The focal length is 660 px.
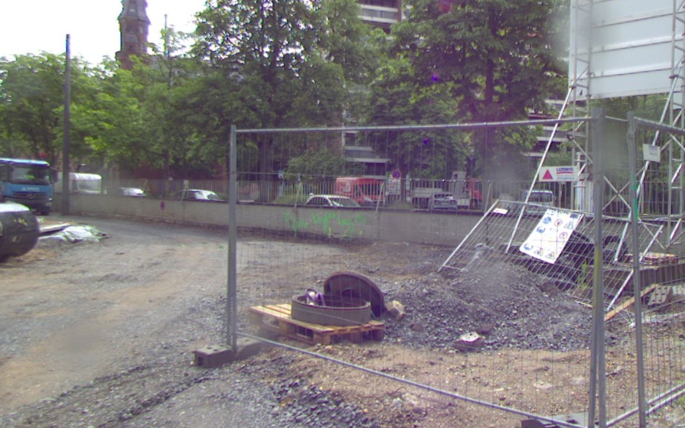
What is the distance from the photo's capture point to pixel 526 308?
747 cm

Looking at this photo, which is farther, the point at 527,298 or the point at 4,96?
the point at 4,96

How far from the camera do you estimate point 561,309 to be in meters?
8.15

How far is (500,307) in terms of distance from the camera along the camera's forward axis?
733 cm

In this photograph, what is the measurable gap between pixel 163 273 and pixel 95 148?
29.1m

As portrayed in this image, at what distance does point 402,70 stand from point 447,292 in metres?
14.9

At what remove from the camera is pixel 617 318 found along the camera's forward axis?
8.18m

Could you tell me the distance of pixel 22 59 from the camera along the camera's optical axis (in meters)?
54.4

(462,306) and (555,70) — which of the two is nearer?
(462,306)

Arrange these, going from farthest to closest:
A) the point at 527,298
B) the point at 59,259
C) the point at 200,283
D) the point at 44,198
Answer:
the point at 44,198, the point at 59,259, the point at 200,283, the point at 527,298

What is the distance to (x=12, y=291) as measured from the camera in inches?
396

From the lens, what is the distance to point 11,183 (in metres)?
36.5

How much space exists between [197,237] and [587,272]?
47.2 ft

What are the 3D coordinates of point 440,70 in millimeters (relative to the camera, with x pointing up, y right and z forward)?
(4074, 2933, 19250)

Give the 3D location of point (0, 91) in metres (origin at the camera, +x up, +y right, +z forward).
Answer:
(8.99, -25.75, 52.95)

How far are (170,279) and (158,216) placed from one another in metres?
18.9

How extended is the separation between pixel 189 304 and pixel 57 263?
20.6ft

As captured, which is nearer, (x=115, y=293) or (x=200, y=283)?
(x=115, y=293)

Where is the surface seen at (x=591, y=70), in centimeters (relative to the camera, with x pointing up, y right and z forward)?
(286, 517, 1319)

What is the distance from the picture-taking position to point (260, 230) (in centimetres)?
2362

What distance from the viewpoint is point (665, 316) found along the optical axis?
819 centimetres

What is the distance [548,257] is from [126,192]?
26.0m

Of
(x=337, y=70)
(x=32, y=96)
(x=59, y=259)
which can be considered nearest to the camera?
(x=59, y=259)
